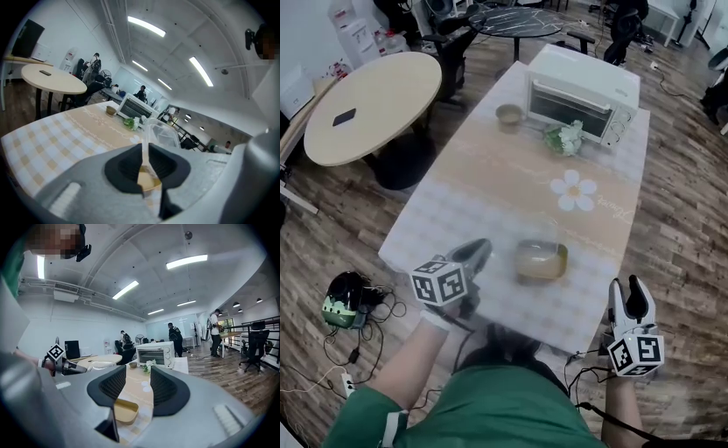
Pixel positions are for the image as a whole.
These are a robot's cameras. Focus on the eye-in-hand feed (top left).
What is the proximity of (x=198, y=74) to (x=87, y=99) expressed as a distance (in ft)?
14.38

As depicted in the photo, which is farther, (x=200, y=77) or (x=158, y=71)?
(x=158, y=71)

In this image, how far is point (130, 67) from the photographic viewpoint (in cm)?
458.9

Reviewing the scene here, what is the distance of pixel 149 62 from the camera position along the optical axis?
4.06 meters

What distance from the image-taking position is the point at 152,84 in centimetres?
511.2

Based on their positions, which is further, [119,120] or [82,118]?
[119,120]

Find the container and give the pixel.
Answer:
[149, 183]

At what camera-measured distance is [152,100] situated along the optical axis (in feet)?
17.62

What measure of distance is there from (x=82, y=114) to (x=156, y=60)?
15.402 feet

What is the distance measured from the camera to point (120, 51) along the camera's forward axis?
2.92 meters

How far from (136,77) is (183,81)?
3.47m

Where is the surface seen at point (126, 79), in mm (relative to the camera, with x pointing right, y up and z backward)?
(-1271, 2496, -4773)

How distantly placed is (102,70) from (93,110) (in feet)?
14.14

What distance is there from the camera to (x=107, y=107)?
0.62 metres

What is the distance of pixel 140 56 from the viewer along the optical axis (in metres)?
3.90

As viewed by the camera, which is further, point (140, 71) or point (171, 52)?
point (140, 71)

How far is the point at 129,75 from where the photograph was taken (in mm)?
4737

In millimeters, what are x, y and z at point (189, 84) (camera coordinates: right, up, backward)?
(3133, 1774, -3741)
